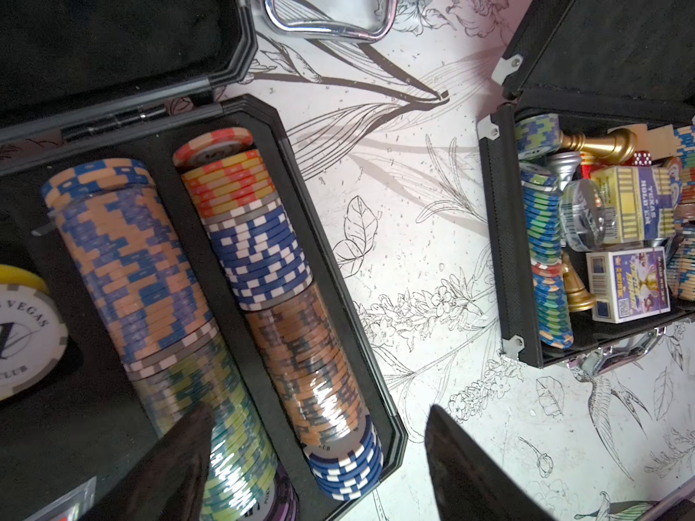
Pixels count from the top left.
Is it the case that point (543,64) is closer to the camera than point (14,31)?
No
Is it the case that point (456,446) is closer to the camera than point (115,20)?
Yes
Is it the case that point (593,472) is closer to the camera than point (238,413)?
No
